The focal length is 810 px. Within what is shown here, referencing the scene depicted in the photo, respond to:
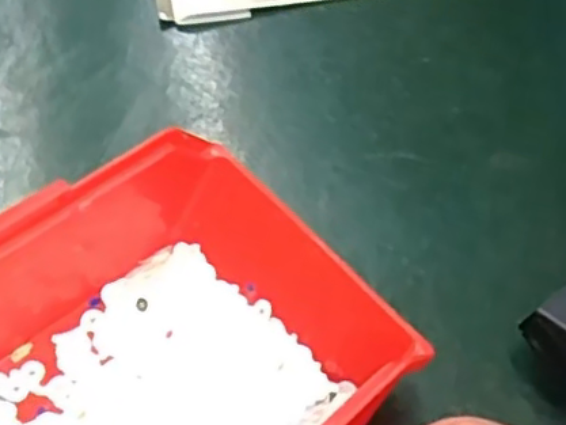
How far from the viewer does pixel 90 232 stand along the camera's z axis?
327 millimetres

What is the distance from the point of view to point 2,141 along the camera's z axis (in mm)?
361

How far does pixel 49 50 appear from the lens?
1.279ft

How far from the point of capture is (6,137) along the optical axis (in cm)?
36.3

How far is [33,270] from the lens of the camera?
320 mm

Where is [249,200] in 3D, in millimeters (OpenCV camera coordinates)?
(-13, -5, 312)

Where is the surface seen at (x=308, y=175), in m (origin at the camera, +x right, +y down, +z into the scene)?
(0.011, -0.016, 0.355)

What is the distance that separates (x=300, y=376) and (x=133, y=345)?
2.47 inches

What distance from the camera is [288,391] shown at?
293 millimetres

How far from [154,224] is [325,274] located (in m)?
0.08

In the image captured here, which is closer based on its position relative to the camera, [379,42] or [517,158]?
[517,158]

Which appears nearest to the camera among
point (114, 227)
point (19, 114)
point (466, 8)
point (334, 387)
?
point (334, 387)

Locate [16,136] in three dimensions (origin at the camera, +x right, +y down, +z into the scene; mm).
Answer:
(-115, -33, 364)

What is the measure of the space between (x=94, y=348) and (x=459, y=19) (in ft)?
0.78

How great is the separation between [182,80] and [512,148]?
15.5 centimetres

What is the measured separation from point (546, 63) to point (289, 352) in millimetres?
202

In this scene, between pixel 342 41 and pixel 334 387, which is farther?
pixel 342 41

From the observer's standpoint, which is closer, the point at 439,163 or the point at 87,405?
the point at 87,405

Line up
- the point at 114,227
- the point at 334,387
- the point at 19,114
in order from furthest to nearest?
the point at 19,114, the point at 114,227, the point at 334,387

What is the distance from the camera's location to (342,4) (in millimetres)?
408

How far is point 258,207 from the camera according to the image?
310 millimetres

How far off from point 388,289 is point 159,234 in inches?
3.74

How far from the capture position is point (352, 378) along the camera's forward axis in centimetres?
29.0
